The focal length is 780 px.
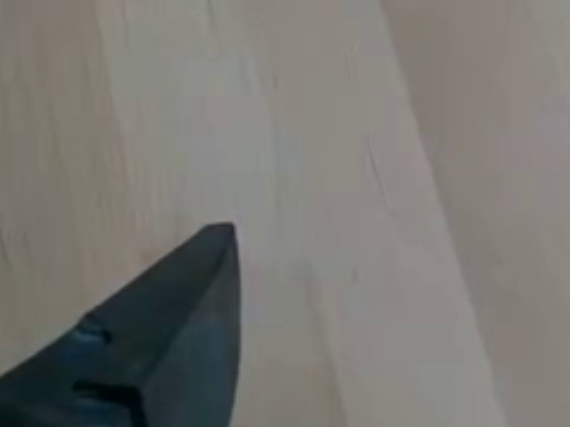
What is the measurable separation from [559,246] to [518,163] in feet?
0.103

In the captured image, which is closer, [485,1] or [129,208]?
[129,208]

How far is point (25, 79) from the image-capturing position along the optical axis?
25.2 cm

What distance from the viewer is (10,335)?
23.4cm

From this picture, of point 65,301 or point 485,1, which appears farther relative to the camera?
point 485,1

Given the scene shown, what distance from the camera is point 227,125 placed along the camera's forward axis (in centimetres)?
25.4

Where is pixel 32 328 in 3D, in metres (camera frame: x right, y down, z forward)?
(-0.071, 0.032, 0.235)

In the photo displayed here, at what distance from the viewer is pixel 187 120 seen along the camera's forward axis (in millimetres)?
254

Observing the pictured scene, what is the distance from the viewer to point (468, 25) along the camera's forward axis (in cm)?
27.1

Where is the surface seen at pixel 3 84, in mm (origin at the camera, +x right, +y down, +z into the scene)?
(-87, -41, 251)

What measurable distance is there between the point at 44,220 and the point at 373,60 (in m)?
0.118

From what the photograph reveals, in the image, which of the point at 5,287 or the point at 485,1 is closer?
the point at 5,287

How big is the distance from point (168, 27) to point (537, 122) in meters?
0.132

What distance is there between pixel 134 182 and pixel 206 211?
0.024m

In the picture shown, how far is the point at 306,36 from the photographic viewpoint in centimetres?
26.4

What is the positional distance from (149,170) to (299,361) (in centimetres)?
7.5

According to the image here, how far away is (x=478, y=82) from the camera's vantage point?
0.266m

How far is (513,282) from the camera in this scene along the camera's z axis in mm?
250

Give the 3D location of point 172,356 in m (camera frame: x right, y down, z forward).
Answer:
(-0.009, 0.012, 0.070)

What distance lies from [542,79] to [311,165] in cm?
9.1

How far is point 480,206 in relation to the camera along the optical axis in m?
0.255
